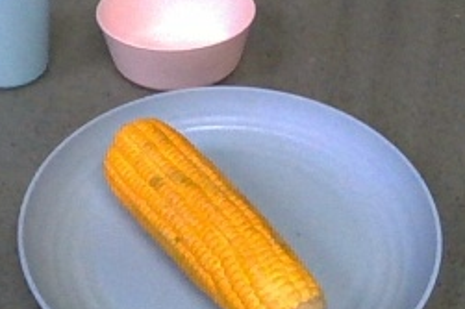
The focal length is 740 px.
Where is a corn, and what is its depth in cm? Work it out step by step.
Position in the image: (176, 193)
Endpoints: (179, 264), (247, 201)
Apparent size = √((247 − 179)² + (264 − 201)²) = 93 px
True size ≈ 4.6 cm
Depth = focal length × true size ÷ apparent size = 740 × 4.6 ÷ 93 = 36.6 cm
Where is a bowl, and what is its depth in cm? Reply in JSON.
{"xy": [176, 26], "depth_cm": 60.1}
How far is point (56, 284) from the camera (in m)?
0.37
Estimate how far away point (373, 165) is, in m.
0.44
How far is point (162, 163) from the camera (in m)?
0.40
